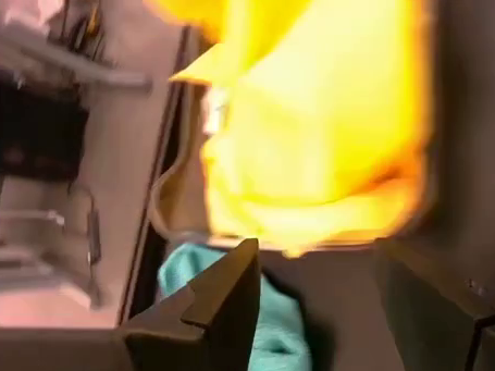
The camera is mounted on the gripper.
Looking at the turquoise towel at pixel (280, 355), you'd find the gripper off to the right in this shot.
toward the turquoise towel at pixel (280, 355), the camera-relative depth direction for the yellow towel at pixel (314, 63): farther
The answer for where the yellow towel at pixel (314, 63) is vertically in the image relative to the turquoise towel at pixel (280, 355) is up.
